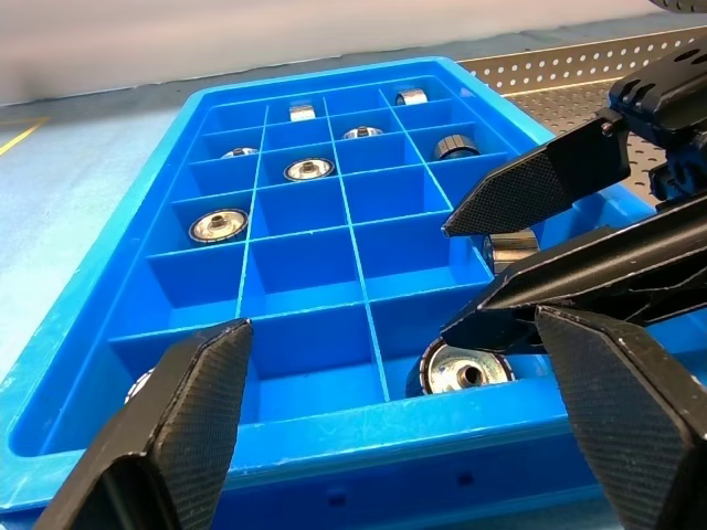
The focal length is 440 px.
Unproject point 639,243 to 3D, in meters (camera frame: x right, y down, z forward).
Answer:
(0.068, -0.005, 0.103)

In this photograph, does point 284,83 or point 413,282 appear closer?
point 413,282

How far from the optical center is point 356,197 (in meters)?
0.255

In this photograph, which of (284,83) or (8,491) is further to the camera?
(284,83)

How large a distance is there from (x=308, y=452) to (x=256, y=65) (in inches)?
24.72

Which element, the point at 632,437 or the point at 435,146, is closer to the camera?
the point at 632,437

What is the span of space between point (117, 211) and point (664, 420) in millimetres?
217

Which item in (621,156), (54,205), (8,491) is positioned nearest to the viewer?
(8,491)

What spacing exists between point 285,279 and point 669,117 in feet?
0.541

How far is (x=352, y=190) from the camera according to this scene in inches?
9.95

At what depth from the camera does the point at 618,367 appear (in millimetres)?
74

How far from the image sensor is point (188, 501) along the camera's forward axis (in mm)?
68

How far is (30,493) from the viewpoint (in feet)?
0.326

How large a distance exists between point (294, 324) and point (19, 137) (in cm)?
49.1

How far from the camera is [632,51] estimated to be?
0.443 metres

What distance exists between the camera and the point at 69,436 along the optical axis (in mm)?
129

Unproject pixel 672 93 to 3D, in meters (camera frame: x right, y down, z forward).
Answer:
(0.093, -0.051, 0.127)

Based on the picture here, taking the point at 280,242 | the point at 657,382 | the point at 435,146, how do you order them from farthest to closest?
1. the point at 435,146
2. the point at 280,242
3. the point at 657,382

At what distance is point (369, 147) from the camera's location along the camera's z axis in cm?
28.9

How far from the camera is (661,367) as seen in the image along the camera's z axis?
6.9 cm

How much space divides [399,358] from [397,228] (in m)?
0.062

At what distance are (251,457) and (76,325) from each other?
0.087m

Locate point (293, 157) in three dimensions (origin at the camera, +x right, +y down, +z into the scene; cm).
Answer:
(-4.1, -7.1, 28.7)
